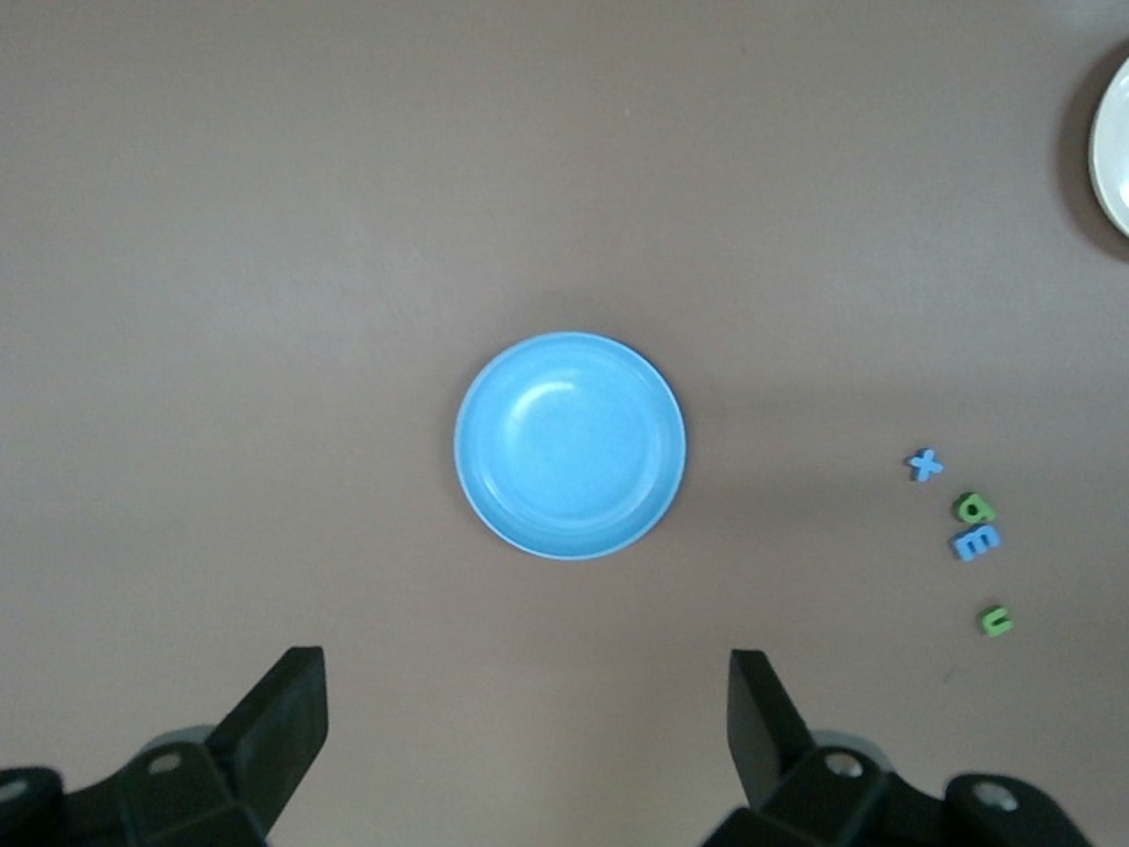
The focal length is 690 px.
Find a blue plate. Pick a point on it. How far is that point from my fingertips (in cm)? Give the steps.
Where the fingertips would meet: pixel (527, 689), depth ≈ 16.4 cm
Blue plate: pixel (572, 445), depth ≈ 61.5 cm
Ahead = object depth − fingertip depth = 61.5 − 16.4 = 45.1 cm
Right of the fingertips ≈ 1.2 cm
Down from the fingertips ≈ -4.9 cm
Distance = √(ahead² + right² + down²) = √(45.1² + 1.2² + (-4.9)²) = 45.4 cm
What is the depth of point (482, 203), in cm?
59.2
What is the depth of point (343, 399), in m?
0.613
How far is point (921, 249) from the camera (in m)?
0.597
